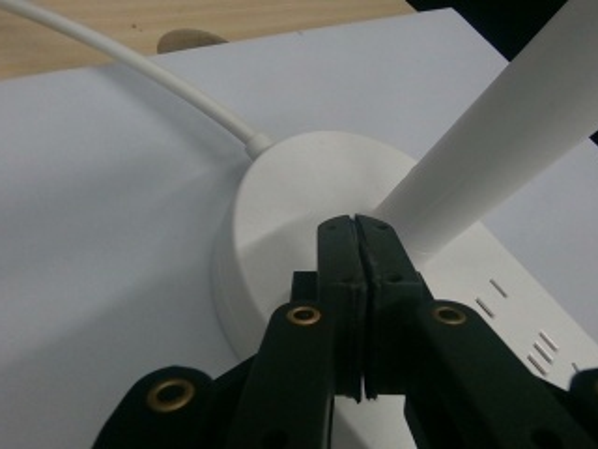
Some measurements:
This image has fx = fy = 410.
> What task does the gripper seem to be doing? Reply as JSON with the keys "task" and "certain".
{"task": "reaching toward or pressing something on the base of a white device with a post", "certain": false}
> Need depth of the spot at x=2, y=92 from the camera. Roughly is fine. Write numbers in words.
one hundred forty-three millimetres
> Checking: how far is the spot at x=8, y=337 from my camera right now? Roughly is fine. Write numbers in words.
one hundred six millimetres
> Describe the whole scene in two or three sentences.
A white device with a rounded base and a thick slanted post stands on a pale, flat surface, with a white cord running from the base toward the upper left. A black gripper with brass-coloured rings at its joints reaches in from the bottom of the view, its fingers closed together. Some light wood shows along the top left.
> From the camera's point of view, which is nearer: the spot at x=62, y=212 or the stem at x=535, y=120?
the stem at x=535, y=120
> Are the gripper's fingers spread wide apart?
No, they're closed together.
